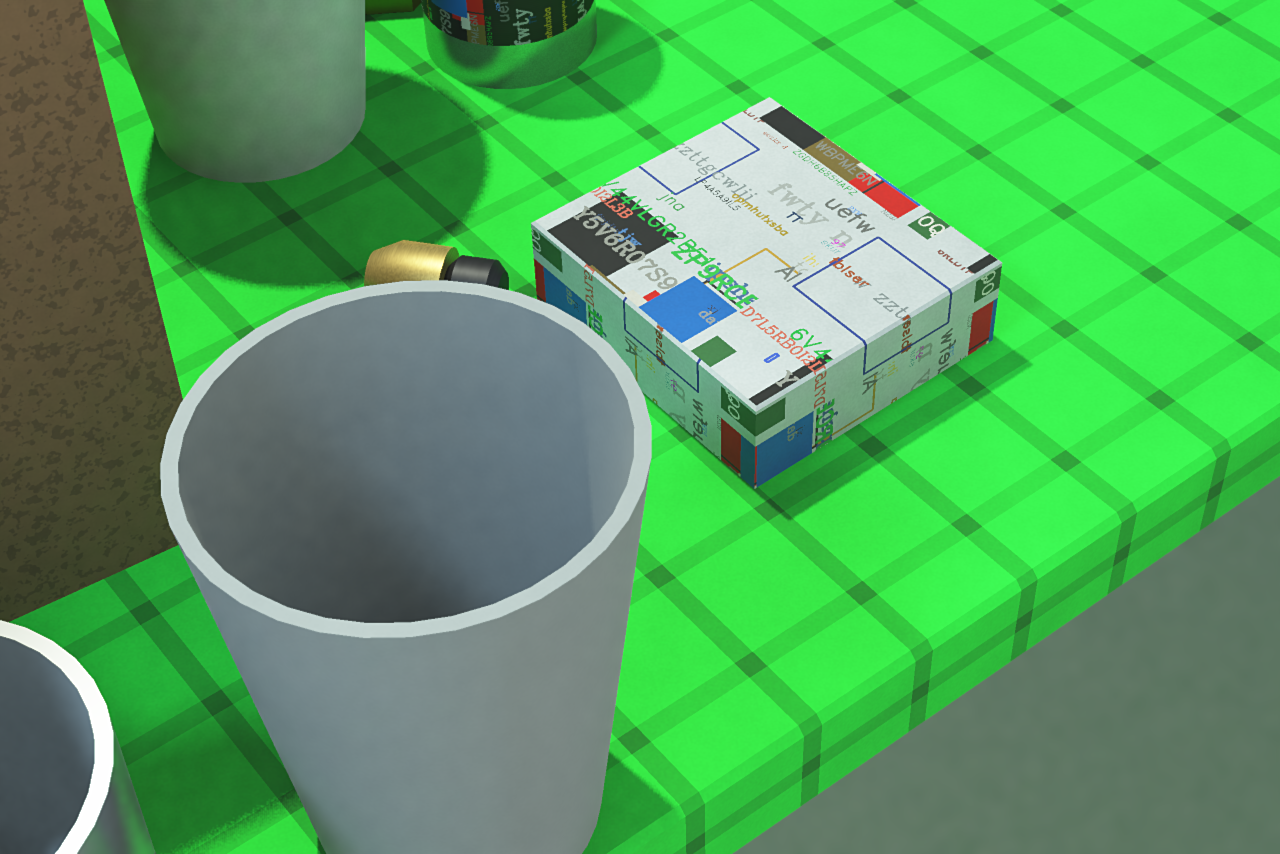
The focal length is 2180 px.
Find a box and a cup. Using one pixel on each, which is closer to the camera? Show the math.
Box: pixel (767, 286), depth ≈ 51.7 cm
Cup: pixel (415, 518), depth ≈ 43.7 cm
Depths: 43.7 < 51.7
Answer: cup
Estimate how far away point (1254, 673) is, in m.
1.420
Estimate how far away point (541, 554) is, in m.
0.435
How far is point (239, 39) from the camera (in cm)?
55.2
